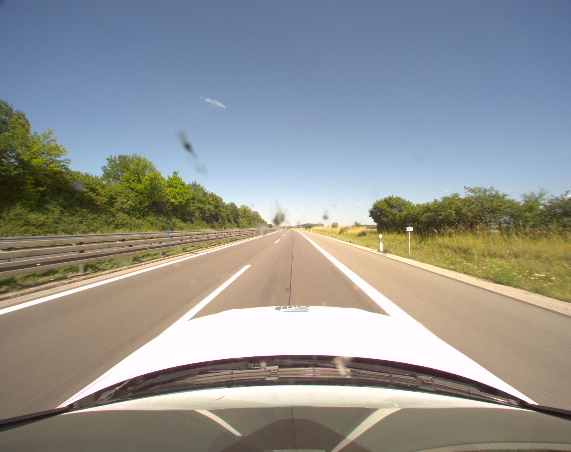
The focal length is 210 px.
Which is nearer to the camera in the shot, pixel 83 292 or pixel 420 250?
pixel 83 292

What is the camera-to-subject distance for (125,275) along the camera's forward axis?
23.0 feet

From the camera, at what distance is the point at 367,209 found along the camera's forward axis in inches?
915

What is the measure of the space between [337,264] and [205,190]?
2319 inches

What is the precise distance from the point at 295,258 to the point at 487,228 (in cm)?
948

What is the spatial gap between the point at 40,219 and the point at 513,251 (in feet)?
114

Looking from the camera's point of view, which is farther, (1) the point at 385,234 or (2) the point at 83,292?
(1) the point at 385,234

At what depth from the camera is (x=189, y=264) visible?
9.14 m

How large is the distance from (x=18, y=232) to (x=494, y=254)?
33703mm

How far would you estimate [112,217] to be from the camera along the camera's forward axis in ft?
97.5

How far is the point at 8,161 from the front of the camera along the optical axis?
22.4m

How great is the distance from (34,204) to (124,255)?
25.0 meters

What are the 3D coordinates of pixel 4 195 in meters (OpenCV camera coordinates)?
(-27.04, -2.69, 20.25)

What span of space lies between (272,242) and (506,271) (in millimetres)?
17109

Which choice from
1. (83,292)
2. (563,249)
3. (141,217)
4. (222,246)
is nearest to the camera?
(83,292)

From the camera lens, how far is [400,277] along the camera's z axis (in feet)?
20.6

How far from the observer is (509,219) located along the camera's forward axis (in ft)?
32.5

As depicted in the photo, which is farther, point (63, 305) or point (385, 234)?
point (385, 234)

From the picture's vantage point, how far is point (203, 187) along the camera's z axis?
62.4 metres

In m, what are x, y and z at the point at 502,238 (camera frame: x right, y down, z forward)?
(8.80, 0.57, 8.83)

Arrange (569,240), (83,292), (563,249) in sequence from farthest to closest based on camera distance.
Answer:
(569,240)
(563,249)
(83,292)

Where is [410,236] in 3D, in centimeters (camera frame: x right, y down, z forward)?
(893, 81, 1572)

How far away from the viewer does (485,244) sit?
9.25 m
